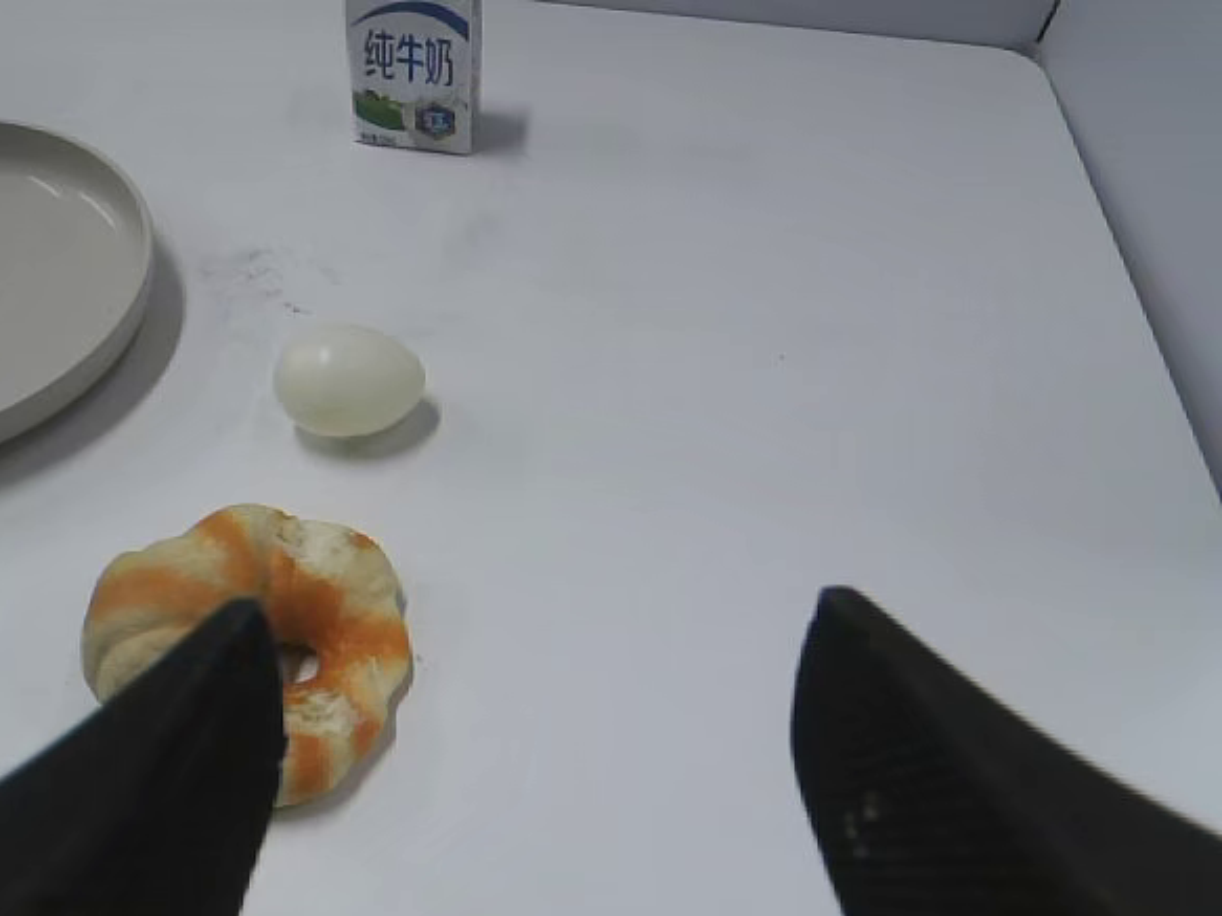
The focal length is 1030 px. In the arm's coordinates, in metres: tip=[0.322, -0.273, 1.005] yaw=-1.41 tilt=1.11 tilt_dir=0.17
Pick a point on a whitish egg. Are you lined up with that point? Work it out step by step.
Whitish egg: pixel (353, 380)
Where the gripper would land if lowered straight down: below the picture
Error right in the picture ≈ -0.073 m
Error up in the picture ≈ 0.218 m
Picture right, in the arm's axes = (cos(yaw), sin(yaw)) = (cos(-1.41), sin(-1.41)) = (0.160, -0.987)
Picture up, in the arm's axes = (-sin(yaw), cos(yaw)) = (0.987, 0.160)
Move = error right × picture right + error up × picture up = -0.073 × (0.160, -0.987) + 0.218 × (0.987, 0.160) = (0.203, 0.107) m
Goal = tip + move = (0.322, -0.273) + (0.203, 0.107) = (0.525, -0.166) m
Distance to move = √(0.203² + 0.107²) = 0.229 m
Lined up (within 0.02 m)? 0.229 ≥ 0.02, so no
